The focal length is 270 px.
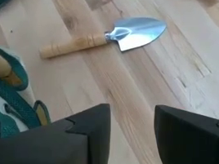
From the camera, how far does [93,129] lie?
69mm

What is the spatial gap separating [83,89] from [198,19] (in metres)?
0.18

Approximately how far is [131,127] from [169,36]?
130 mm

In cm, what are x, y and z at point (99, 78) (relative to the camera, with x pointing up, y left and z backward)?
(0.5, 1.3, -34.4)

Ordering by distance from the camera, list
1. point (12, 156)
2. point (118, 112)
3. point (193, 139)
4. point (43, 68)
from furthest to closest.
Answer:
point (43, 68) → point (118, 112) → point (193, 139) → point (12, 156)

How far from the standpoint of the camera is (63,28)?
376 millimetres

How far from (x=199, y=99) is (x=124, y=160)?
114 mm

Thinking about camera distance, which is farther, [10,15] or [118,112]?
[10,15]

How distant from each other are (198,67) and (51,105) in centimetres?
19.1

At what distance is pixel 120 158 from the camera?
0.31m

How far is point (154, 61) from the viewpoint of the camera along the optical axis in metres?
0.34

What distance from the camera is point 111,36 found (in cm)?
35.1

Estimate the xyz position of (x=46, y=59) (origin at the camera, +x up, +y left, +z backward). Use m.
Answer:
(0.032, 0.087, -0.364)

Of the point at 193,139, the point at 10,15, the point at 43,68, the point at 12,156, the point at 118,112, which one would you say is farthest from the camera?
the point at 10,15

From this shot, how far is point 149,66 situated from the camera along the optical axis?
0.34 m

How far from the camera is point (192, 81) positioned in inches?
12.76

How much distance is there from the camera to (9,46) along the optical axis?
0.38 m

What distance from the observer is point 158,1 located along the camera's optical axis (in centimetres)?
36.5

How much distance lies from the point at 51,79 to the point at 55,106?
3.8 cm

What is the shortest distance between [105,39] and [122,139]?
0.434ft

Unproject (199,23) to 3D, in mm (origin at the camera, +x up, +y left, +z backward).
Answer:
(78, -119, -346)

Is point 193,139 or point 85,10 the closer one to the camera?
point 193,139

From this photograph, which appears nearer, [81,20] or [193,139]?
[193,139]
